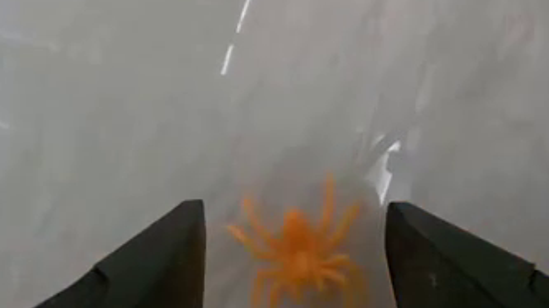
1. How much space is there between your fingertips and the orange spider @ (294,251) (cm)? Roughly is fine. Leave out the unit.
1
